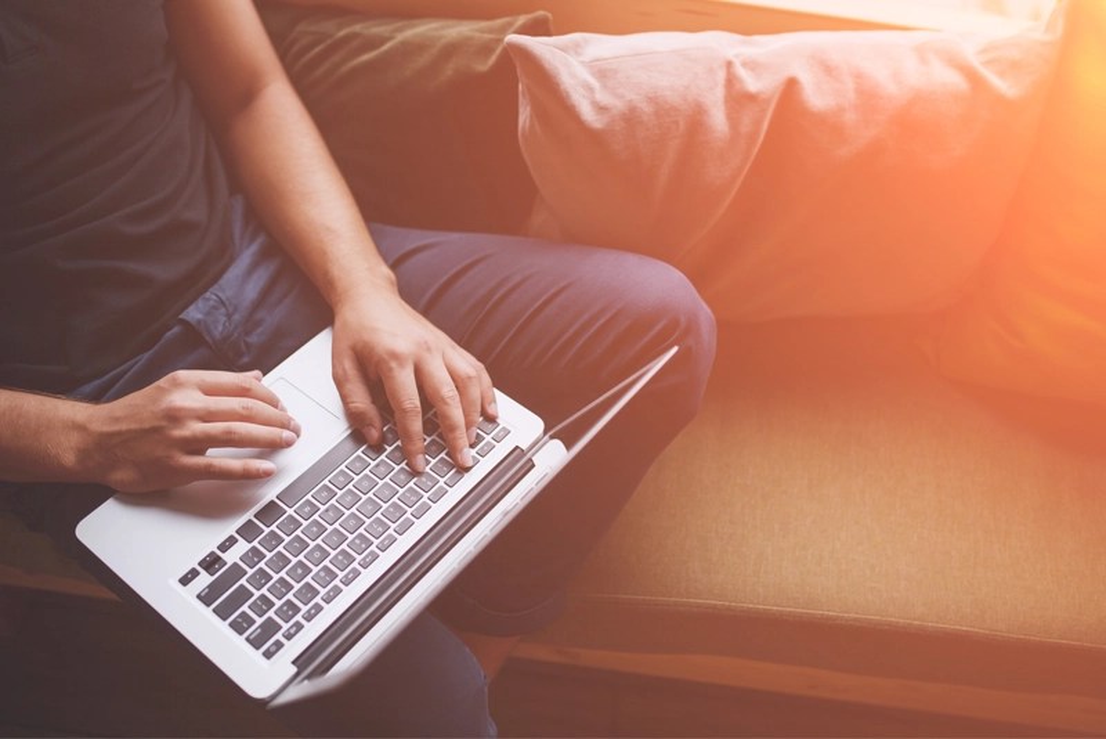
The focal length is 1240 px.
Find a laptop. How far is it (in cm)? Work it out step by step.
Location: (329, 533)
Endpoints: (147, 599), (673, 350)
Apparent size = √((673 − 147)² + (599 − 350)²) = 582 px
True size ≈ 47.0 cm
Depth = focal length × true size ÷ apparent size = 1240 × 47.0 ÷ 582 = 100.1 cm
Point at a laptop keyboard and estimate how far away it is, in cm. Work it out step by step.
Location: (325, 537)
Endpoints: (214, 612), (494, 421)
Apparent size = √((494 − 214)² + (612 − 421)²) = 339 px
True size ≈ 27.4 cm
Depth = focal length × true size ÷ apparent size = 1240 × 27.4 ÷ 339 = 100.2 cm
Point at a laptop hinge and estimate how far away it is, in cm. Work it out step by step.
Location: (414, 566)
Endpoints: (297, 677), (527, 455)
Apparent size = √((527 − 297)² + (677 − 455)²) = 320 px
True size ≈ 25.5 cm
Depth = focal length × true size ÷ apparent size = 1240 × 25.5 ÷ 320 = 98.8 cm
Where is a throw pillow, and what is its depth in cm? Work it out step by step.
Location: (785, 158)
Endpoints: (524, 146), (1022, 162)
Apparent size = √((1022 − 524)² + (162 − 146)²) = 498 px
True size ≈ 45.2 cm
Depth = focal length × true size ÷ apparent size = 1240 × 45.2 ÷ 498 = 112.5 cm
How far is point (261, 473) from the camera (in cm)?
99.1
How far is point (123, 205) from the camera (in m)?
1.11
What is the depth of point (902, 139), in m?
1.12
